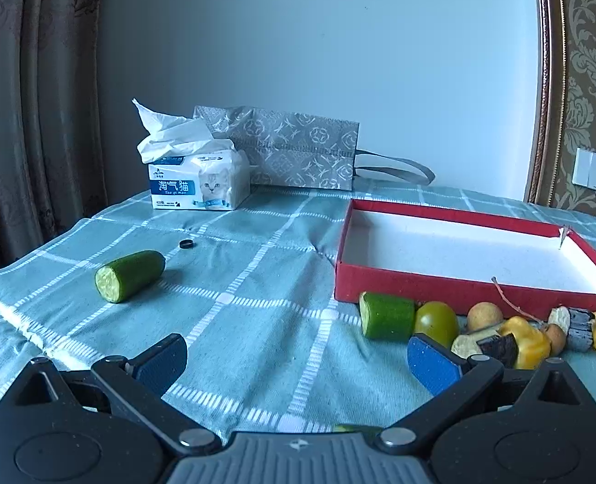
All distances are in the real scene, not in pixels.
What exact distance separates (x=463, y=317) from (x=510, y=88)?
2.357ft

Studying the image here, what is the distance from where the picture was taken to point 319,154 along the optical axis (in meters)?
0.567

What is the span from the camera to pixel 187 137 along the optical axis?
0.458 metres

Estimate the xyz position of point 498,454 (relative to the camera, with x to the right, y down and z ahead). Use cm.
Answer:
(3.8, 3.9, 4.7)

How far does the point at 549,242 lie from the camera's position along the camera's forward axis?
15.12 inches

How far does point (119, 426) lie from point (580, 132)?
3.059ft

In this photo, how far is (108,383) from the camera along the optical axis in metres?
0.075

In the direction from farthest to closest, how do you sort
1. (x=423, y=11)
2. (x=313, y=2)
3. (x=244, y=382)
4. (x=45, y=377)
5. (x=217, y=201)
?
1. (x=313, y=2)
2. (x=423, y=11)
3. (x=217, y=201)
4. (x=244, y=382)
5. (x=45, y=377)

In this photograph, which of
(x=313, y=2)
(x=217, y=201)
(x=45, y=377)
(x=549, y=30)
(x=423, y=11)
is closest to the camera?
(x=45, y=377)

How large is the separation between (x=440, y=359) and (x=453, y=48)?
32.68 inches

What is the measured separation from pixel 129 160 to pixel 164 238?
770 mm

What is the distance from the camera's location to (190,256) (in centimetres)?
34.6

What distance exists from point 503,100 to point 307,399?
83.6cm

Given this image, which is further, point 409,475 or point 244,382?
point 244,382

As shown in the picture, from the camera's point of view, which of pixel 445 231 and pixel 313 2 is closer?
pixel 445 231

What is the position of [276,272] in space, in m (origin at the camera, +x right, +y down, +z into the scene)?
(-0.020, 0.028, 0.319)

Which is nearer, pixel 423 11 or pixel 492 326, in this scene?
pixel 492 326

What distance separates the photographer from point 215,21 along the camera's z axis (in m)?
0.778

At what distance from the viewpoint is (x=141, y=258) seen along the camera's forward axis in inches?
11.17

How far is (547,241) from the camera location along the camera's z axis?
38.5 centimetres

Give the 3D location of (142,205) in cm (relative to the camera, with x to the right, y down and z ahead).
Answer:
(-24.3, -5.8, 49.6)

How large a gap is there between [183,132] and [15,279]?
11.75 inches

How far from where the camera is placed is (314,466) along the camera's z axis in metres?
0.051
